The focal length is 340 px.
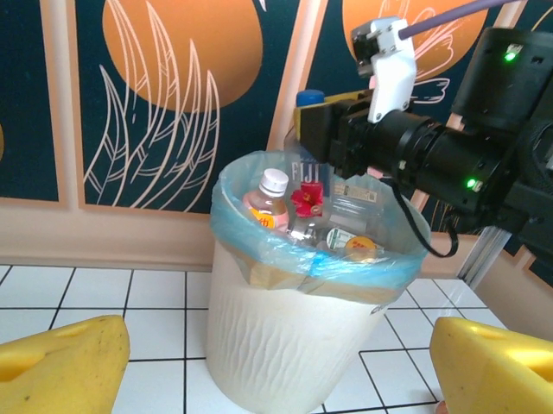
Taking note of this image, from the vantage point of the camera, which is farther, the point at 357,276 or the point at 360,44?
the point at 357,276

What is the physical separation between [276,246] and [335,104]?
0.136 meters

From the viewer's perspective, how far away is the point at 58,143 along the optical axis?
1.802ft

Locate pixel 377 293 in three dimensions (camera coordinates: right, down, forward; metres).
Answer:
(0.101, 0.083, 0.335)

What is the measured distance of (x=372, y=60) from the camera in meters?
0.268

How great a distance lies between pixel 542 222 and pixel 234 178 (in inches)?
12.11

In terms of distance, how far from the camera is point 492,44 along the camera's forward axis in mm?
221

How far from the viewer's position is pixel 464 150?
249 mm

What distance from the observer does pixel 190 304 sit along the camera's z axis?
0.611m

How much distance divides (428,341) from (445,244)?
0.291m

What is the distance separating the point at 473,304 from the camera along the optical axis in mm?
804

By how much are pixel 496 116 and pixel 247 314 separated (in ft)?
0.978

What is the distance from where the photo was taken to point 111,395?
8.7 centimetres

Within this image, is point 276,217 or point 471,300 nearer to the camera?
point 276,217

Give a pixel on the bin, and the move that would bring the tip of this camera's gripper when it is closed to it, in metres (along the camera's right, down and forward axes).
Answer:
(285,337), offset (0.010, 0.107, 0.280)

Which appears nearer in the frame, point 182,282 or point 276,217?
point 276,217

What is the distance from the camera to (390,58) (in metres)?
0.265

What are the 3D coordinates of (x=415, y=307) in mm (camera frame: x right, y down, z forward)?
(308, 217, 746)
